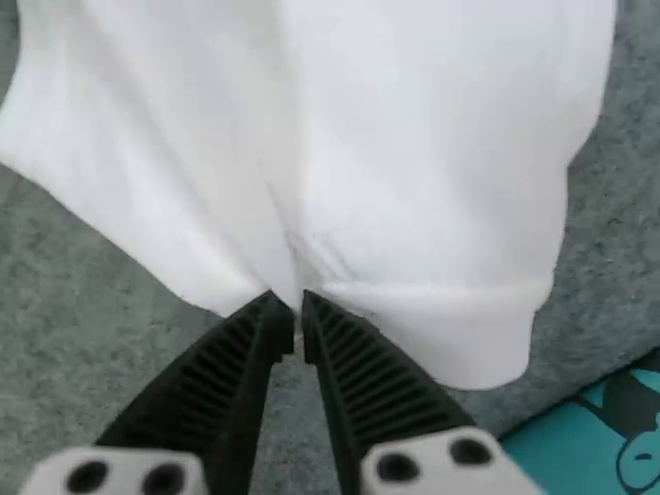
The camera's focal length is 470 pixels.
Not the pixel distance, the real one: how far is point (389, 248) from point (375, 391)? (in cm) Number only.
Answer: 5.7
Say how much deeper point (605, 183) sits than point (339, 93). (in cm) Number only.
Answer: 2.3
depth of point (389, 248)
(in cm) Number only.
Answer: 14.4
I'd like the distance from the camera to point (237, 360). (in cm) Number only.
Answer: 10.4
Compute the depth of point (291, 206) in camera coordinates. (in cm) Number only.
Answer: 14.0
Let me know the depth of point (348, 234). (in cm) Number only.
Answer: 14.2
